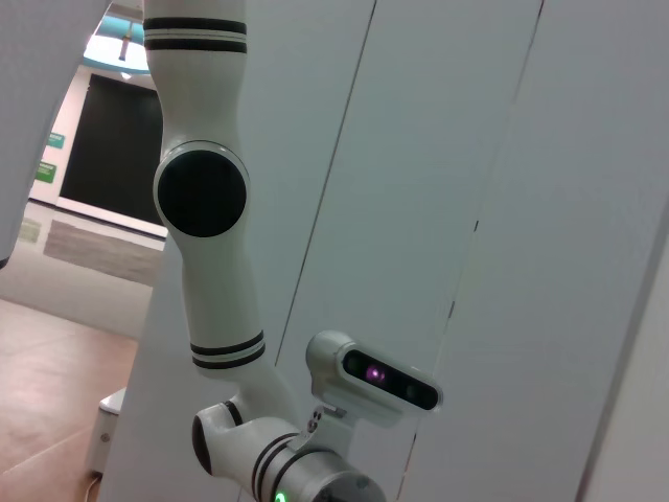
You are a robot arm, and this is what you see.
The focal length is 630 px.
<question>what depth is the point at (504, 394) at
No need to be exact.</question>
<answer>5 feet from the camera.</answer>
<question>what depth is the point at (447, 54) at
No need to be exact.</question>
<answer>5 feet from the camera.</answer>
<question>what depth is the point at (563, 361) at
No need to be exact.</question>
<answer>5 feet from the camera.</answer>
